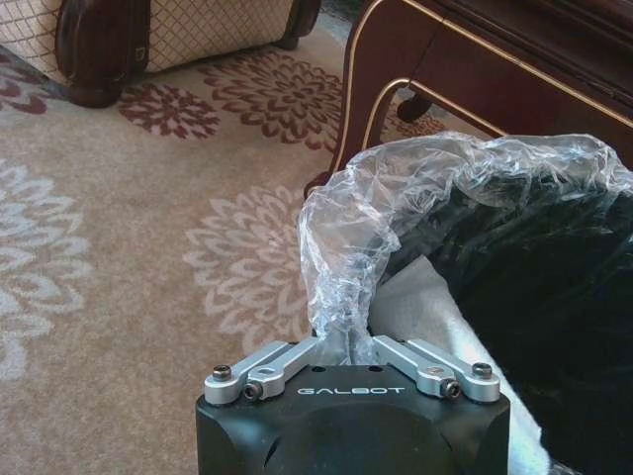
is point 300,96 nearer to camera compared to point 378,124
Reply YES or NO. NO.
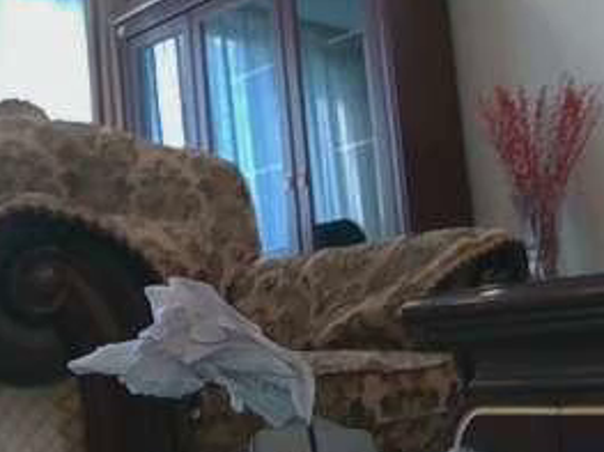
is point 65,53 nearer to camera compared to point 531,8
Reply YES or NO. NO.
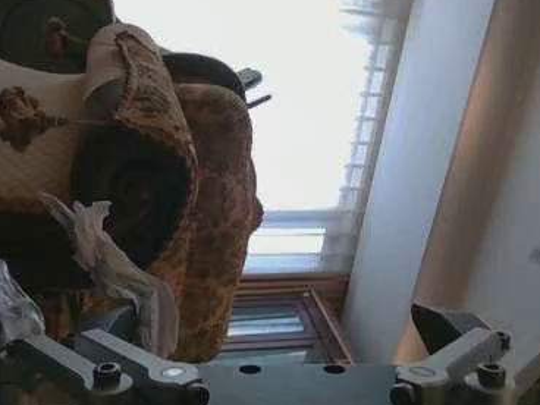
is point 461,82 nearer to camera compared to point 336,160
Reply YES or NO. YES.
